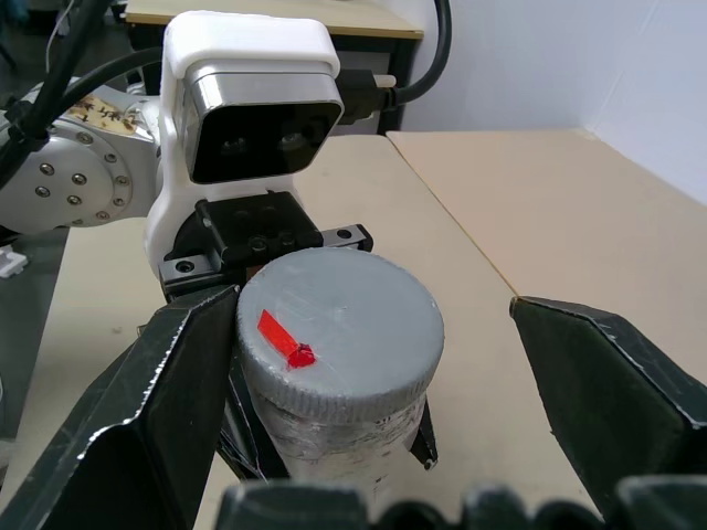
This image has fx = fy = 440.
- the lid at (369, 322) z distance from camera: 9.5 centimeters
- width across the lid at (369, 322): 4.3 centimeters
